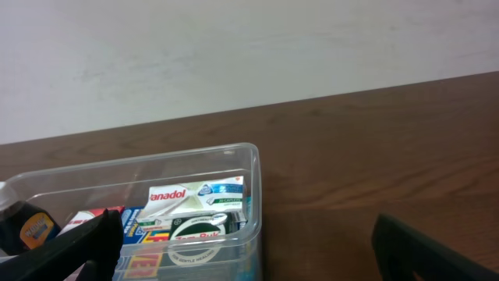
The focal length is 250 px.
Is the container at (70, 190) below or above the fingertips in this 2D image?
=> above
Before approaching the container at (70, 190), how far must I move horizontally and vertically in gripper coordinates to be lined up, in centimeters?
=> 24.2 centimeters left, then 13.3 centimeters down
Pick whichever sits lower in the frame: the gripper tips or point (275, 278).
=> point (275, 278)
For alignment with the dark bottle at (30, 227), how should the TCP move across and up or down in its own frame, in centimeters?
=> 27.1 centimeters left, then 15.8 centimeters down
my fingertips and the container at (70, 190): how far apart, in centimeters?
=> 34.6 centimeters
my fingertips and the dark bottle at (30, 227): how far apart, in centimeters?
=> 35.4 centimeters
